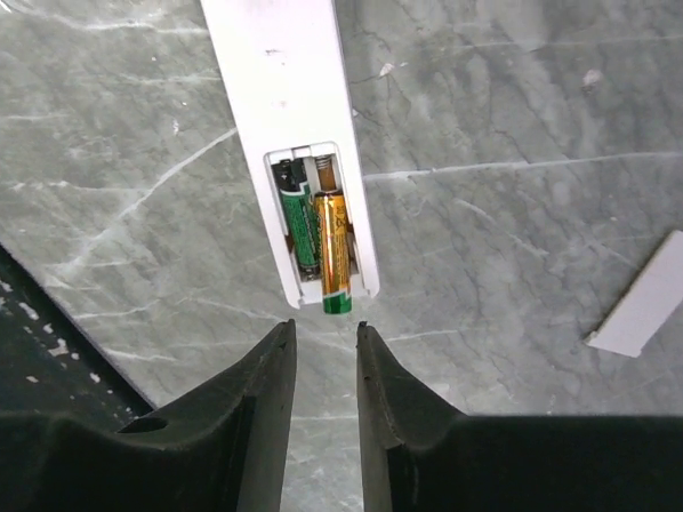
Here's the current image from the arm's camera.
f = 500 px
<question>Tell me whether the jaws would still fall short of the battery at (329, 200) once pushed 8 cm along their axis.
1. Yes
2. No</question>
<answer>2. No</answer>
